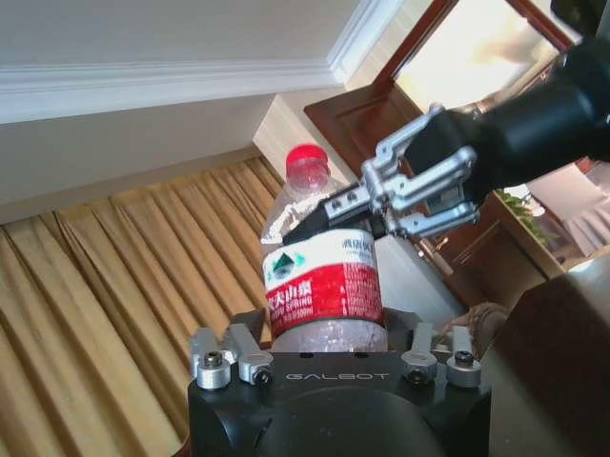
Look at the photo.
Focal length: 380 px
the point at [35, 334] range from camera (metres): 1.8
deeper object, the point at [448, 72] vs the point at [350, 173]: point at [448, 72]
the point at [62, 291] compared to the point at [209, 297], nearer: point at [62, 291]
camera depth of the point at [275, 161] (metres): 2.6
